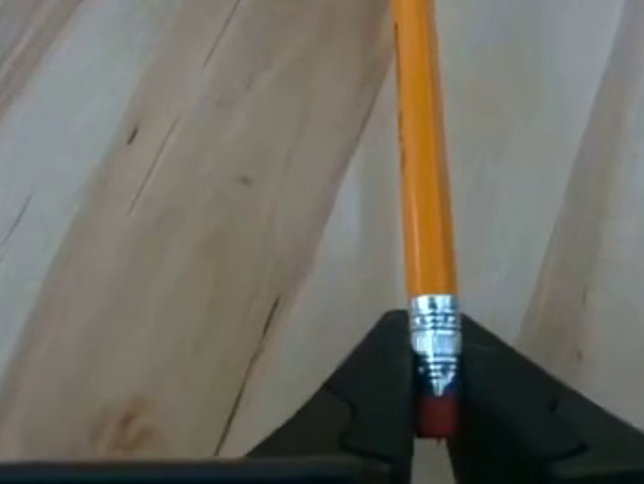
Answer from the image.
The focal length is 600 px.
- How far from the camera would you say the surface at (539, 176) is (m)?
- I'd say 0.120 meters.
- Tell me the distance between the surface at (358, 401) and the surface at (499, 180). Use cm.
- Straight line: 6.6 centimeters.
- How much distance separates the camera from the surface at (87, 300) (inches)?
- I'd estimate 4.4 inches.
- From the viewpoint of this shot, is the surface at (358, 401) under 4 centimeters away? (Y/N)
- N
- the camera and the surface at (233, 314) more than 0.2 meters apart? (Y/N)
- N
